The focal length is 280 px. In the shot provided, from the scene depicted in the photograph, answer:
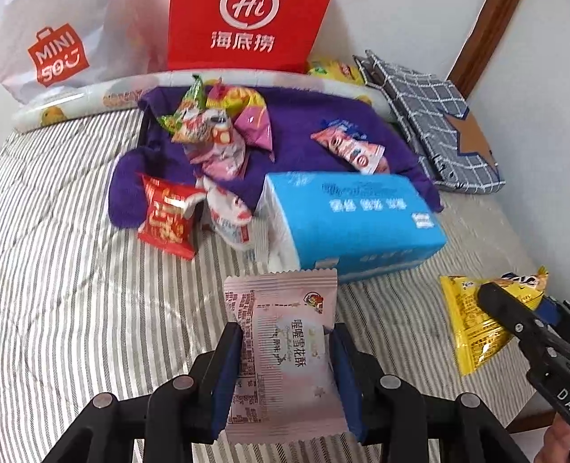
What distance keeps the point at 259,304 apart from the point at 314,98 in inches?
14.56

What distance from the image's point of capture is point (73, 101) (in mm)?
272

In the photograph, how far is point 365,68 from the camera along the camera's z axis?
0.481 metres

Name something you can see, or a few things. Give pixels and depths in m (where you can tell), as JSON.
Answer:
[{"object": "pink packet", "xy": [284, 342], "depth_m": 0.102}, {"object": "bed", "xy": [44, 285]}, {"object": "purple towel", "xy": [303, 115], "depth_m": 0.386}]

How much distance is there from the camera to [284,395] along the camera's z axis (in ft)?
0.305

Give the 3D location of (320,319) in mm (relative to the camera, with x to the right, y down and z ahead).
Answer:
(15, 37, 110)

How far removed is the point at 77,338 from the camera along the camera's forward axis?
0.152 m

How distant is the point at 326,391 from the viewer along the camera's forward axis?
0.305 ft

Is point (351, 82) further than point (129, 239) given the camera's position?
Yes

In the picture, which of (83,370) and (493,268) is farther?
(493,268)

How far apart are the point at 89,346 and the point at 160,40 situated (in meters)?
0.485

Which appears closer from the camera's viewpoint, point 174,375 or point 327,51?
point 174,375

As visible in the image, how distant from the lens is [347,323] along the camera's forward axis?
0.703 ft

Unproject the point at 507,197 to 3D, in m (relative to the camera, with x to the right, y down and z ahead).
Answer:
(0.545, -0.101, 0.510)

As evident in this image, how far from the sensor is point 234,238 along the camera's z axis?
7.60 inches

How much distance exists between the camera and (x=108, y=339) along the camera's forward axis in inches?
6.30

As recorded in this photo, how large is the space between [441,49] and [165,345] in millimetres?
809

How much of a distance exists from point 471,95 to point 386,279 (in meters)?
0.668
